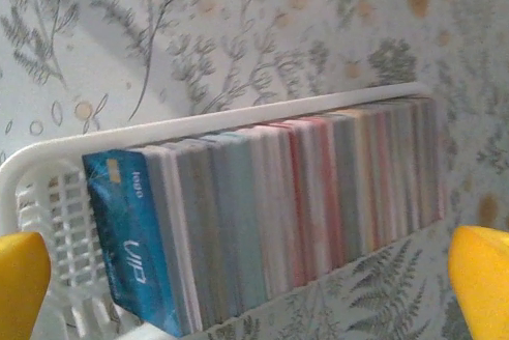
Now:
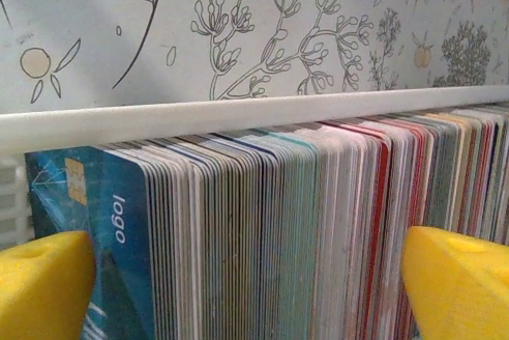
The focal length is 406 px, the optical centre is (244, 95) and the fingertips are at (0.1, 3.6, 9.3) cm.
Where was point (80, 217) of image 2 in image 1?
[117, 190]
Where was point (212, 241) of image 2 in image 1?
[187, 190]
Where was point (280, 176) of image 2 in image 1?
[222, 154]
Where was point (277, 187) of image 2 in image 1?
[222, 160]
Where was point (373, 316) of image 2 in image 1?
[309, 243]
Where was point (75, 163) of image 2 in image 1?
[112, 160]
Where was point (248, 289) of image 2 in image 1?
[214, 219]
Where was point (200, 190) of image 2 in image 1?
[175, 163]
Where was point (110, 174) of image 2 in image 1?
[129, 162]
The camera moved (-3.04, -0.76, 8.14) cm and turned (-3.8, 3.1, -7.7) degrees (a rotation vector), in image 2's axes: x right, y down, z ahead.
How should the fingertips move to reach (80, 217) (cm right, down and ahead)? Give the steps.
In image 1: (117, 190)
Lens distortion: small
Without the rotation = (117, 190) rotated by (3.8, -3.1, 7.7) degrees = (84, 144)
Disparity in y = 144 − 217 = -73 px
Pixels from centre = 144 − 95 = 49 px
Depth = (focal length × move down − pixels from centre × move ahead) ÷ disparity = (406 × (-0.76) − 49 × 8.14) ÷ (-73) = (-308.56 − 398.86) ÷ (-73) = -707.42 ÷ (-73) = 9.7 cm
Right of the camera = (x − centre x) × depth ÷ focal length = (80 − 244) × 9.7 ÷ 406 = -3.9 cm
Down from the camera = (y − centre y) × depth ÷ focal length = (217 − 95) × 9.7 ÷ 406 = 2.9 cm
From the fingertips = (right, down, depth) − fingertips = (-3.9, 2.9, 9.7) − (0.1, 3.6, 9.3) = (-4.0, -0.7, 0.4) cm
Between the fingers? maybe
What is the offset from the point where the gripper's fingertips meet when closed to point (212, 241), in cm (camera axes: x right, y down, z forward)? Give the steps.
In image 1: (187, 190)
Lens distortion: small
Without the rotation = (187, 190) rotated by (3.8, -3.1, 7.7) degrees = (155, 153)
Disparity in y = 153 − 241 = -88 px
Pixels from centre = 153 − 95 = 58 px
Depth = (focal length × move down − pixels from centre × move ahead) ÷ disparity = (406 × (-0.76) − 58 × 8.14) ÷ (-88) = (-308.56 − 472.12) ÷ (-88) = -780.68 ÷ (-88) = 8.9 cm
Right of the camera = (x − centre x) × depth ÷ focal length = (212 − 244) × 8.9 ÷ 406 = -0.7 cm
Down from the camera = (y − centre y) × depth ÷ focal length = (241 − 95) × 8.9 ÷ 406 = 3.2 cm
From the fingertips = (right, down, depth) − fingertips = (-0.7, 3.2, 8.9) − (0.1, 3.6, 9.3) = (-0.8, -0.4, -0.4) cm
Between the fingers? yes
